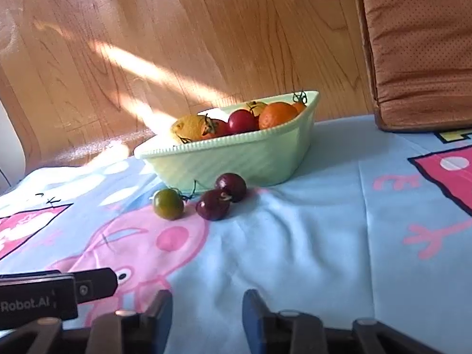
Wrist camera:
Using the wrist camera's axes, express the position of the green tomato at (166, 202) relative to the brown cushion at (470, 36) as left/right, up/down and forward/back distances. Left 39.4 centimeters, down 23.1 centimeters and back 2.8 centimeters.
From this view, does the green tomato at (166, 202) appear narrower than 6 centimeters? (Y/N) Y.
